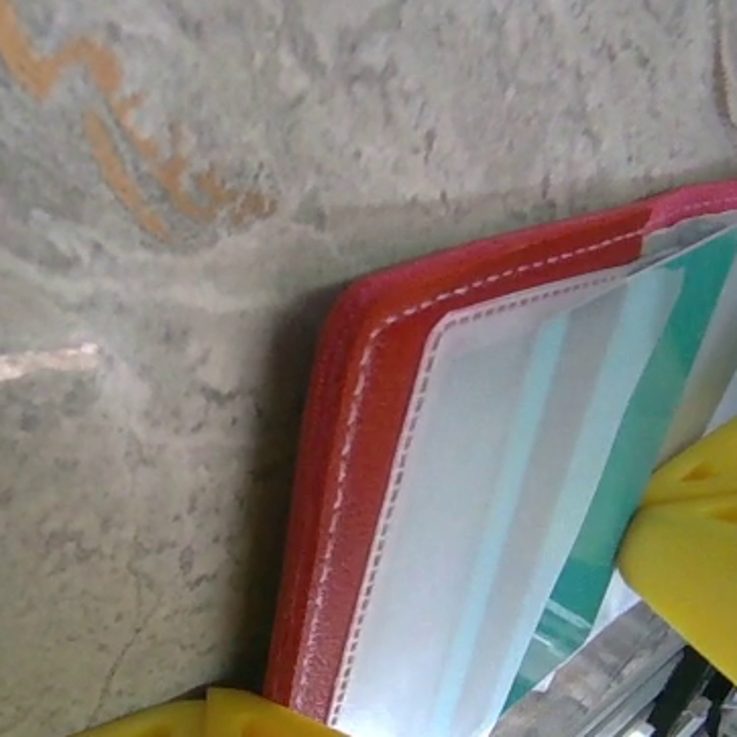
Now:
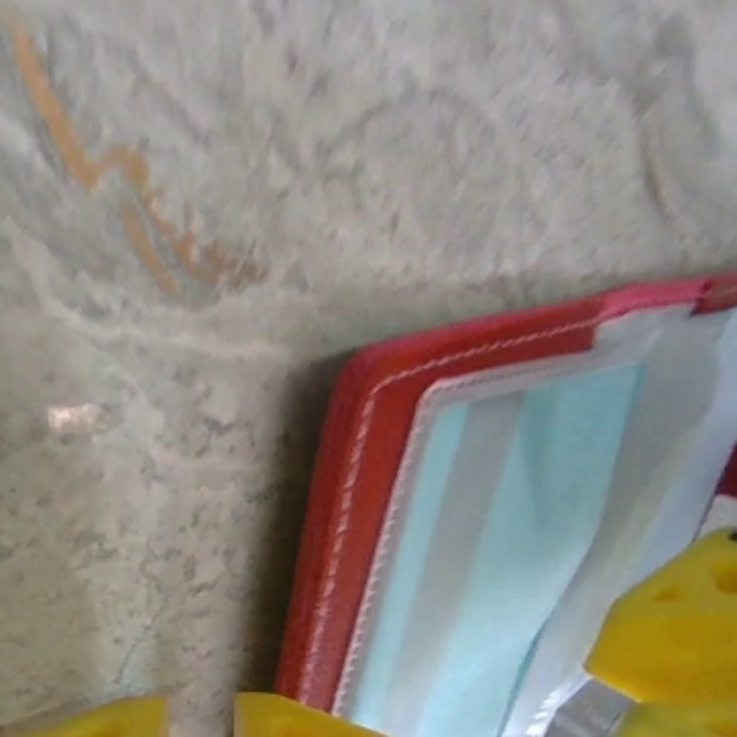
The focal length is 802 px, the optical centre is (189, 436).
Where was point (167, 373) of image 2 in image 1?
[154, 336]
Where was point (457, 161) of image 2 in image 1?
[506, 60]
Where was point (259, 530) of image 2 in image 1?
[267, 510]
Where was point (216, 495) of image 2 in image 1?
[216, 476]
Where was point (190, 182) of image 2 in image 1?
[177, 86]
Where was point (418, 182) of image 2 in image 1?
[460, 86]
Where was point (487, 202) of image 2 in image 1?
[538, 112]
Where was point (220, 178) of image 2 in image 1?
[217, 81]
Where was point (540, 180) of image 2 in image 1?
[599, 84]
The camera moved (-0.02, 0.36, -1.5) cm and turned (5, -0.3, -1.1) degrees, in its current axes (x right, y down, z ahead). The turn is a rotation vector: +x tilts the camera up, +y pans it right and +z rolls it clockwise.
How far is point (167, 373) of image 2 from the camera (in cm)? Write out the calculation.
In image 1: (154, 336)
Lens distortion: small
Corrected for the turn = (154, 336) rotated by (-5, 0.3, 1.1) degrees = (160, 406)
Shift in y = 406 - 373 = 33 px
Pixels from centre = 406 - 436 = -30 px
Depth = (focal length × move down - pixels from centre × move ahead) / shift = (802 × 0.36 - (-30) × (-1.5)) / 33 = (288.72 - 45) / 33 = 243.72 / 33 = 7.4 cm
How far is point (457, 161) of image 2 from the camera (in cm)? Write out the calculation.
In image 1: (506, 60)
Lens distortion: small
Corrected for the turn = (506, 60) rotated by (-5, 0.3, 1.1) degrees = (506, 147)
Shift in x = 506 - 457 = 49 px
Pixels from centre = 506 - 189 = 317 px
Depth = (focal length × move right - pixels from centre × move ahead) / shift = (802 × (-0.02) - 317 × (-1.5)) / 49 = (-16.04 - (-475.5)) / 49 = 459.46 / 49 = 9.4 cm
